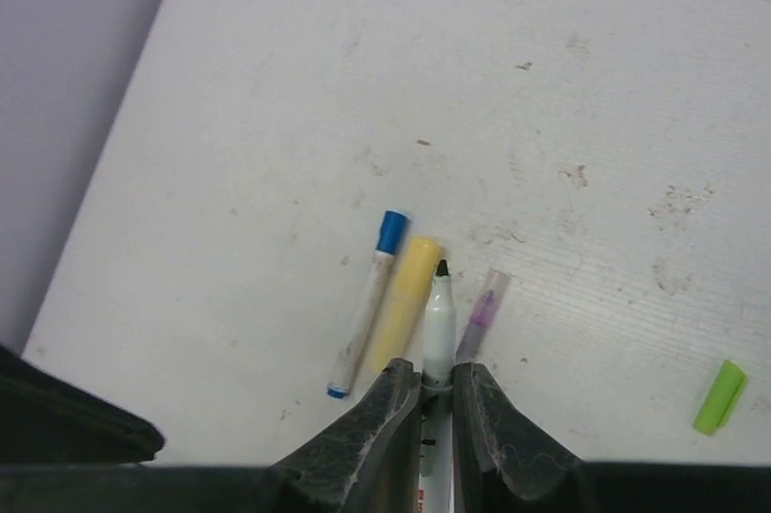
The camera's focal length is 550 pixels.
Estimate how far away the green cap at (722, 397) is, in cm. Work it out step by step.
True size ≈ 4.2 cm
Edges: (704, 434), (737, 367)
Size in pixels = √((737 − 704)² + (434 − 367)²) = 75 px
Depth = focal length × true size ÷ size in pixels = 550 × 4.2 ÷ 75 = 30.8 cm
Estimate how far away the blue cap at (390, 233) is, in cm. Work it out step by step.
True size ≈ 3.0 cm
Edges: (386, 251), (397, 212)
Size in pixels = √((397 − 386)² + (251 − 212)²) = 41 px
Depth = focal length × true size ÷ size in pixels = 550 × 3.0 ÷ 41 = 40.2 cm
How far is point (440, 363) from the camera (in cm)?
14.3
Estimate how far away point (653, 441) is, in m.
0.32
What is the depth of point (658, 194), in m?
0.34
